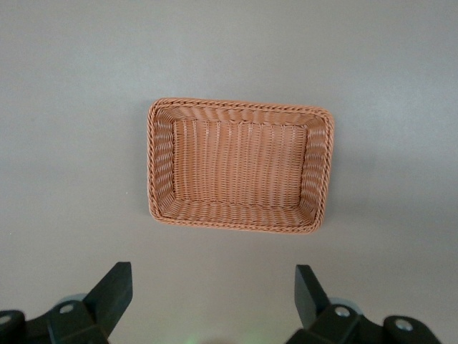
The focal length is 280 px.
How far must the arm move sideways so the gripper is aligned with the brown basket at (240,107)? Use a full sentence. Answer: Relative to the jaws, the side-to-side position of the brown basket at (240,107) is 26 millimetres to the right.
How far does the TCP still need to travel forward to reach the level of the brown basket at (240,107)? Use a full sentence. Answer: Looking down the gripper's axis, the fingertips are behind the brown basket at (240,107) by 358 millimetres.
Vertically, in the gripper's view, how far is the brown basket at (240,107) from the jaws' center line? Use a full sentence. Answer: The TCP, moving up or down in the tool frame to center on the brown basket at (240,107), needs to go 156 millimetres up.
